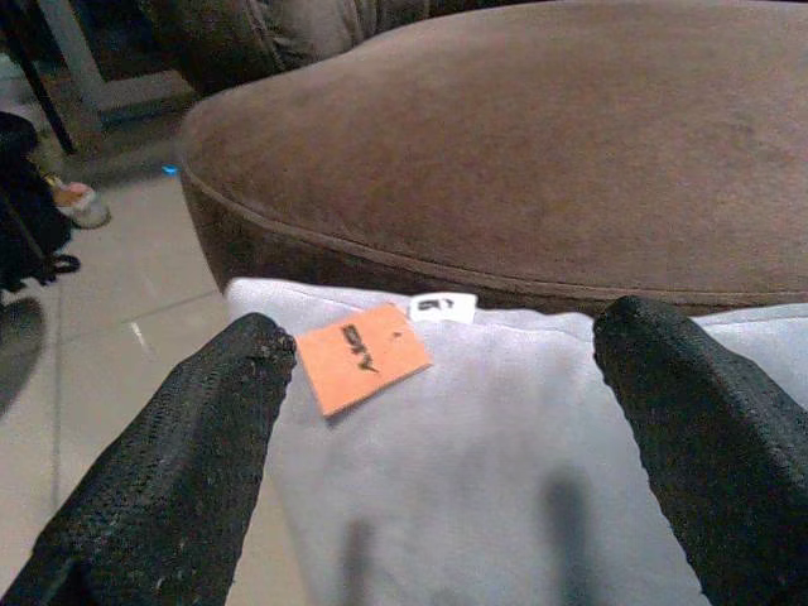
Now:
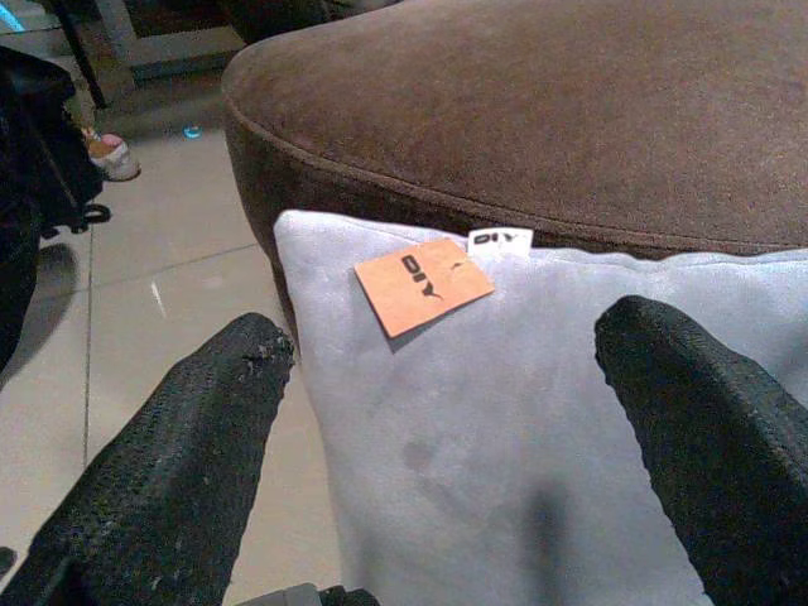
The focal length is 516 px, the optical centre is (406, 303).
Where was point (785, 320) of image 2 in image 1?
hidden
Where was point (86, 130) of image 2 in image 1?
[52, 180]
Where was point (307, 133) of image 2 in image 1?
[258, 195]
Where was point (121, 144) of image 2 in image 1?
[89, 192]
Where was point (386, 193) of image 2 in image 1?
[341, 256]
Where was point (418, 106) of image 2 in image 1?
[369, 165]
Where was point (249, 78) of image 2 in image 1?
[201, 137]
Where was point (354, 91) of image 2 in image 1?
[305, 150]
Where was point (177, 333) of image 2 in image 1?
[150, 386]
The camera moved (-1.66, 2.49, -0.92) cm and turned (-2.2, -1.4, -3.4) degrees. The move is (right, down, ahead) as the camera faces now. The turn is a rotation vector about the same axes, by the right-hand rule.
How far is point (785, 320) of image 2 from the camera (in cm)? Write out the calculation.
In image 1: hidden, so can't triangulate
Estimated depth ≈ 19.2 cm
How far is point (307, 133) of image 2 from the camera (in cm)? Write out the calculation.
In image 1: (258, 195)
Lens distortion: small
With the camera's turn undone = (258, 195) rotated by (2.2, 1.4, 3.4) degrees = (278, 167)
Disparity in y = 167 - 133 = 34 px
Pixels from centre = 167 - 303 = -136 px
Depth = (focal length * move down - pixels from centre * move ahead) / disparity = (516 * 2.49 - (-136) * (-0.92)) / 34 = (1284.84 - 125.12) / 34 = 1159.72 / 34 = 34.1 cm
